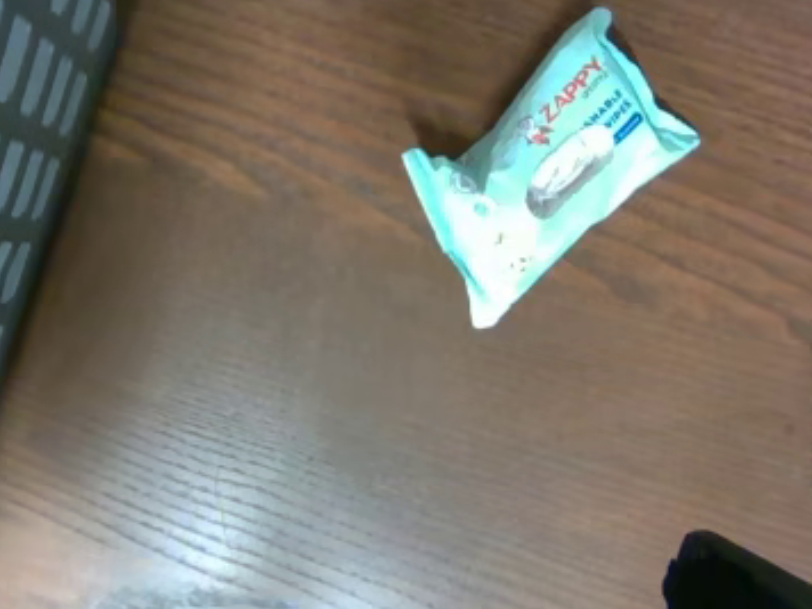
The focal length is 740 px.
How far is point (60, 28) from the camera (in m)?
0.265
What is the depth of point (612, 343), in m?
0.337
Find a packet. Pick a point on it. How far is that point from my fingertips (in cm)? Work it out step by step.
Where the fingertips would meet: at (299, 577), depth ~ 9.5 cm
Packet: at (585, 140), depth ~ 29.7 cm
Ahead = object depth - fingertip depth = 29.7 - 9.5 = 20.2 cm
Right of the fingertips ~ 11.3 cm
Down from the fingertips ~ -10.4 cm
Distance = sqrt(ahead**2 + right**2 + down**2) = sqrt(20.2**2 + 11.3**2 + (-10.4)**2) = 25.4 cm
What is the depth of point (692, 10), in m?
0.330
